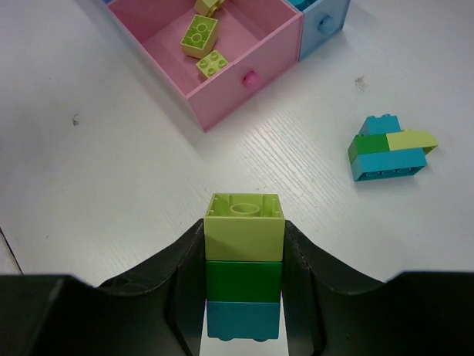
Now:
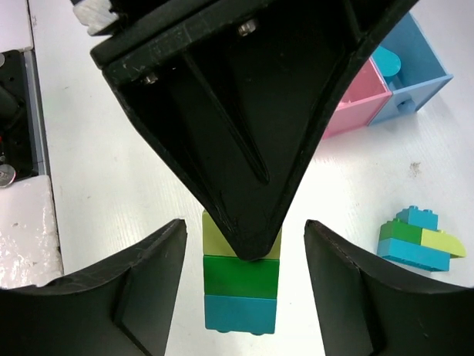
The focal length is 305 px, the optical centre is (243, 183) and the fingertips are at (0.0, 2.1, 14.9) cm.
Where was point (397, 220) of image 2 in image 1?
[358, 136]
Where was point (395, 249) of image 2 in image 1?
[368, 164]
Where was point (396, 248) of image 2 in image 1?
[368, 162]
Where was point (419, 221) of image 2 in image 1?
[380, 128]
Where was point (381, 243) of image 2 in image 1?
[353, 165]
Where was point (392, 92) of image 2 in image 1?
[303, 11]
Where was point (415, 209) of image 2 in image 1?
[372, 119]
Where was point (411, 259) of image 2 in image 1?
[387, 167]
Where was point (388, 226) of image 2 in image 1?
[353, 146]
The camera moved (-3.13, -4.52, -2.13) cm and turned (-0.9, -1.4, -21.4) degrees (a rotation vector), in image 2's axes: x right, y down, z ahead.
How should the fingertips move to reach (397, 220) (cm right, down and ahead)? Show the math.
In image 1: (358, 136)
Lens distortion: small
Without the rotation = (358, 136) rotated by (0.9, 1.4, 21.4) degrees = (377, 178)
Parallax in y = 178 - 220 = -42 px
Pixels from centre = 178 - 183 = -5 px
Depth = (focal length * move down - pixels from centre * move ahead) / parallax = (305 * (-4.52) - (-5) * (-2.13)) / (-42) = (-1378.6 - 10.65) / (-42) = -1389.25 / (-42) = 33.1 cm
Right of the camera = (x - centre x) * depth / focal length = (397 - 243) * 33.1 / 305 = 16.7 cm
Down from the camera = (y - centre y) * depth / focal length = (220 - 183) * 33.1 / 305 = 4.0 cm
From the fingertips = (right, down, depth) - fingertips = (16.7, 4.0, 33.1) - (0.0, 2.1, 14.9) = (16.7, 1.9, 18.2) cm
Is that point where the fingertips would close? no
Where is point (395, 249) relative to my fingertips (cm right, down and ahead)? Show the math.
In image 1: (368, 164)
Lens distortion: small
Without the rotation = (368, 164) rotated by (0.9, 1.4, 21.4) degrees = (376, 208)
Parallax in y = 208 - 249 = -41 px
Pixels from centre = 208 - 183 = 25 px
Depth = (focal length * move down - pixels from centre * move ahead) / parallax = (305 * (-4.52) - 25 * (-2.13)) / (-41) = (-1378.6 - (-53.25)) / (-41) = -1325.35 / (-41) = 32.3 cm
Right of the camera: about 16.2 cm
Down from the camera: about 7.1 cm
From the fingertips = (right, down, depth) - fingertips = (16.2, 7.1, 32.3) - (0.0, 2.1, 14.9) = (16.2, 5.0, 17.4) cm
Is that point where the fingertips would close? no
